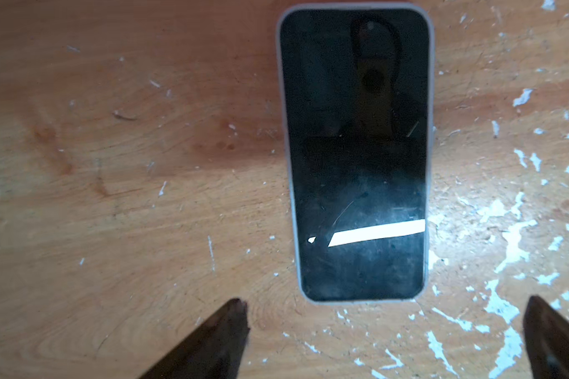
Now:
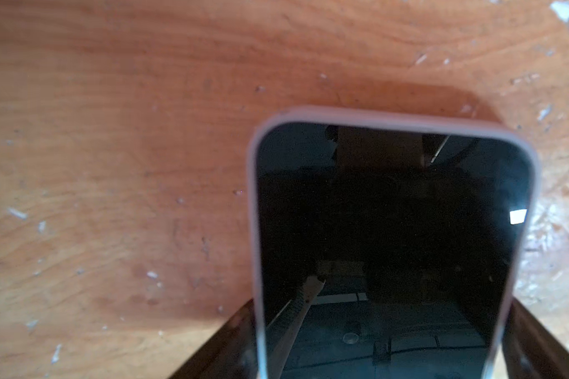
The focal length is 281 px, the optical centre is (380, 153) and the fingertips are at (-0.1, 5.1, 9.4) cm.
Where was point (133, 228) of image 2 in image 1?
[224, 93]
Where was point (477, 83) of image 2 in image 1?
[424, 0]
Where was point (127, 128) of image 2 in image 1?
[228, 28]
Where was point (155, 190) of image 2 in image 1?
[240, 68]
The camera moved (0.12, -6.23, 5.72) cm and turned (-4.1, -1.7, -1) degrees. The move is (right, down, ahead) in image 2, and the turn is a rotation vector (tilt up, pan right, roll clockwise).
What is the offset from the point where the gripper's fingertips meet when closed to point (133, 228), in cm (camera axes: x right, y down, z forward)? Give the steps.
In image 1: (224, 93)
Lens distortion: small
With the camera's turn undone = (224, 93) rotated by (4.1, 1.7, 1) degrees = (233, 70)
Parallax in y = 70 − 228 = -158 px
Pixels from centre = 70 − 153 = -83 px
Depth = (focal length × move down − pixels from centre × move ahead) / parallax = (281 × (-6.23) − (-83) × 5.72) / (-158) = (-1750.63 − (-474.76)) / (-158) = -1275.87 / (-158) = 8.1 cm
Right of the camera ≈ -7.1 cm
Down from the camera ≈ 2.0 cm
From the fingertips = (right, down, depth) − fingertips = (-7.1, 2.0, 8.1) − (-0.1, 5.1, 9.4) = (-7.0, -3.1, -1.3) cm
Between the fingers? no
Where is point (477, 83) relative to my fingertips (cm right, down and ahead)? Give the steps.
In image 1: (424, 0)
Lens distortion: small, but non-square pixels can throw off triangulation
Estimated depth ≈ 7.7 cm
Right of the camera = (x − centre x) × depth / focal length = (477 − 380) × 7.7 / 281 = 2.7 cm
Down from the camera = (y − centre y) × depth / focal length = (83 − 153) × 7.7 / 281 = -1.9 cm
From the fingertips = (right, down, depth) − fingertips = (2.7, -1.9, 7.7) − (-0.1, 5.1, 9.4) = (2.8, -7.0, -1.7) cm
Between the fingers? no
